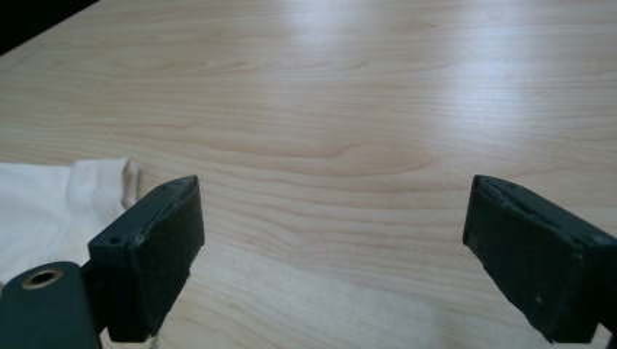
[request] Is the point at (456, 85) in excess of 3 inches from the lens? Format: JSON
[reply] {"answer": true}
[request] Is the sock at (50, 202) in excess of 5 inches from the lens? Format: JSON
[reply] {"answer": true}
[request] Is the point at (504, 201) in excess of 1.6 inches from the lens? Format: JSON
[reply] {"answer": true}
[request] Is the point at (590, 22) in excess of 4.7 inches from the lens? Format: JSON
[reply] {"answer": true}
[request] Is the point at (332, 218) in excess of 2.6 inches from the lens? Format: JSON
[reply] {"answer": true}
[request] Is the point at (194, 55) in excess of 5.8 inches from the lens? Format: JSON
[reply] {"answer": true}
